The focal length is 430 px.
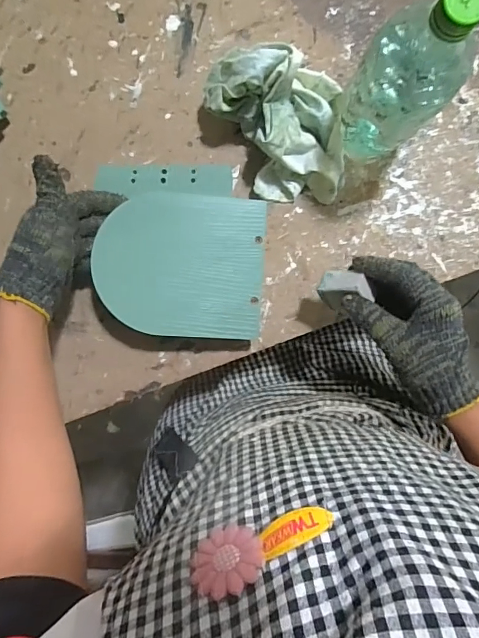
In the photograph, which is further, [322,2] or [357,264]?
[322,2]

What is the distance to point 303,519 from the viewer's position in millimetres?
227

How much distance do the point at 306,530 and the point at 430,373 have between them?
208 millimetres

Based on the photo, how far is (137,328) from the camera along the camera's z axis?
1.493 ft

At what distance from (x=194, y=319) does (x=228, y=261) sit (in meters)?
0.071

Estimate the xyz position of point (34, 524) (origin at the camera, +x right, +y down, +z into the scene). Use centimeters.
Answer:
(-15.6, 15.7, 33.1)

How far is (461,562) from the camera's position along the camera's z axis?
0.196m

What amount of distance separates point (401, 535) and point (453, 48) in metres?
0.331

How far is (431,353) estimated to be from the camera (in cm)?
37.0

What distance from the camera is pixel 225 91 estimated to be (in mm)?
425

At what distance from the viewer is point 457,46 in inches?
12.47

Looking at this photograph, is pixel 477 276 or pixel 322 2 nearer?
pixel 322 2

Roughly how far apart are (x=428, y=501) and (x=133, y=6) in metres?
0.544

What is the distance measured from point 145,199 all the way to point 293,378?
0.295 meters

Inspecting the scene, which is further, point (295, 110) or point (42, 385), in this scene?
point (295, 110)

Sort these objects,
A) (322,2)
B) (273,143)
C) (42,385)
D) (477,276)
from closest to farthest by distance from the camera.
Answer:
1. (42,385)
2. (273,143)
3. (322,2)
4. (477,276)

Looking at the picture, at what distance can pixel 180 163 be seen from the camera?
18.97 inches

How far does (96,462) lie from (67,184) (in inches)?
45.24

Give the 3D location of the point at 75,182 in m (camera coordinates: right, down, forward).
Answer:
(-0.183, -0.153, 0.485)

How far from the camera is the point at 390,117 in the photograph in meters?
0.370

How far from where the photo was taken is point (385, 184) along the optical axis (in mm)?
487

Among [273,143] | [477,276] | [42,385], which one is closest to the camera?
[42,385]

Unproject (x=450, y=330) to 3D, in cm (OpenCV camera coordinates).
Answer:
(18.0, 1.0, 36.9)
